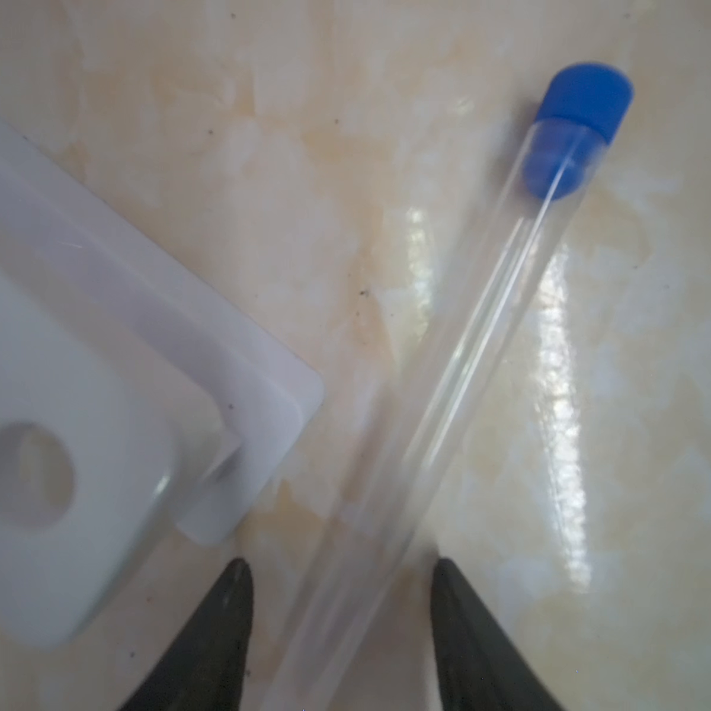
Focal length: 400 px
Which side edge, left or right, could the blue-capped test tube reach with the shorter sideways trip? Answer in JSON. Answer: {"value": "right"}
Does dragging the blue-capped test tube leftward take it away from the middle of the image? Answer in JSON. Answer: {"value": "no"}
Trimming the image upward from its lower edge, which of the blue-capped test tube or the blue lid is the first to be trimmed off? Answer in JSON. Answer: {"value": "the blue-capped test tube"}
